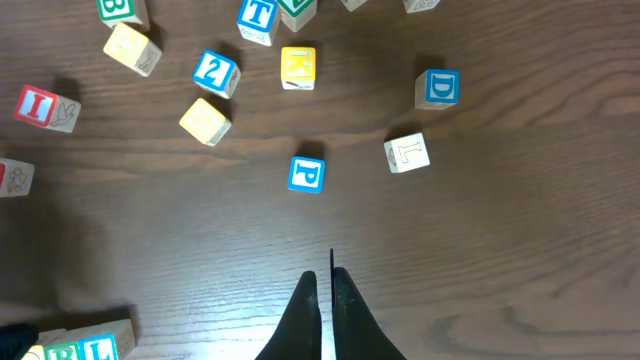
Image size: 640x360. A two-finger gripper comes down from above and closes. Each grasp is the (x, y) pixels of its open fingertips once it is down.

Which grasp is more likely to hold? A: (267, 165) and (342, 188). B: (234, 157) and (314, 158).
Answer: A

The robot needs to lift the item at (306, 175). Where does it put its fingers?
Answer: [[279, 172], [332, 176]]

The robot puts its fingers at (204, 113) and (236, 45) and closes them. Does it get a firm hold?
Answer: No

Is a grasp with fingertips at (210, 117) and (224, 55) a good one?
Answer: No

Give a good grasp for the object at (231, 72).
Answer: [[186, 62], [254, 96]]

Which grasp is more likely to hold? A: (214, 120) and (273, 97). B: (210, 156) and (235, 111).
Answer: B

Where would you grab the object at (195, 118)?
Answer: [[183, 141], [240, 113]]

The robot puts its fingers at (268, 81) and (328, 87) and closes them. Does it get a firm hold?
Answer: Yes

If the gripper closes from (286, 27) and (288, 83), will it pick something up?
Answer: No

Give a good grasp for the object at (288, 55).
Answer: [[272, 72], [325, 74]]

